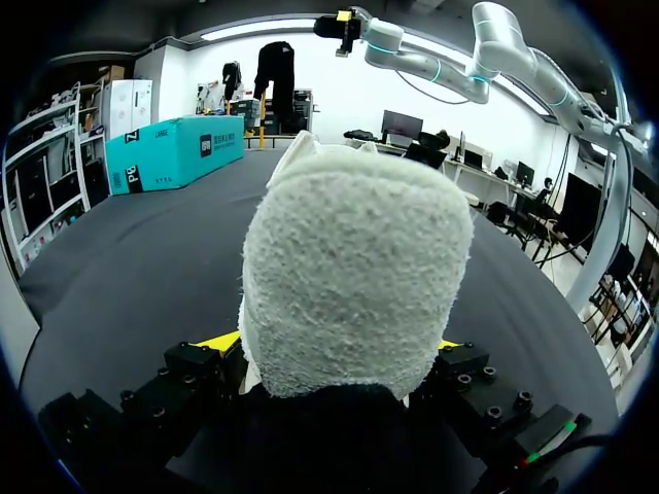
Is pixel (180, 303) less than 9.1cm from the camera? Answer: Nope
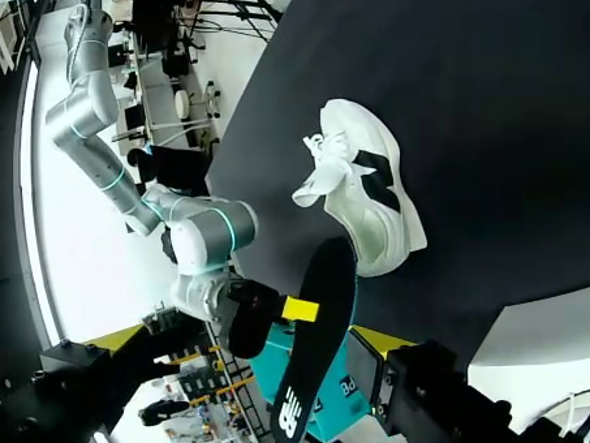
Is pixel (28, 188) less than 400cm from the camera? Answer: Yep
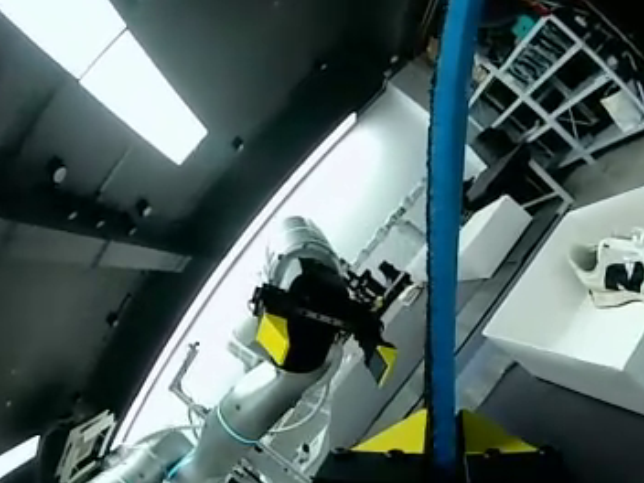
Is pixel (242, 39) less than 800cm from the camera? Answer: Yep
